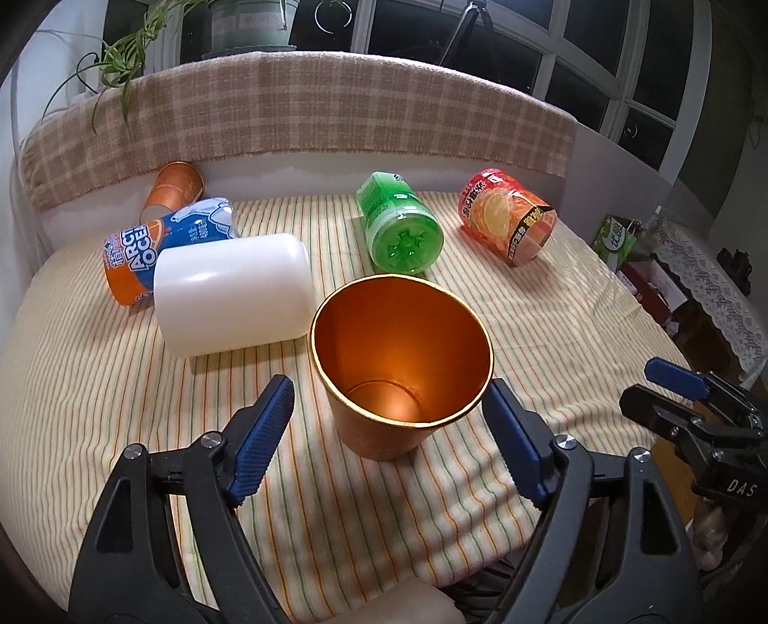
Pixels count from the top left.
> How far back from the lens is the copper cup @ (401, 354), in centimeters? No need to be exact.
Depth: 15 cm.
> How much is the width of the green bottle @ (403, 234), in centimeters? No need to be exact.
About 6 cm across.
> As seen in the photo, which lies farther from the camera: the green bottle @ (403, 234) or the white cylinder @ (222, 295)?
the green bottle
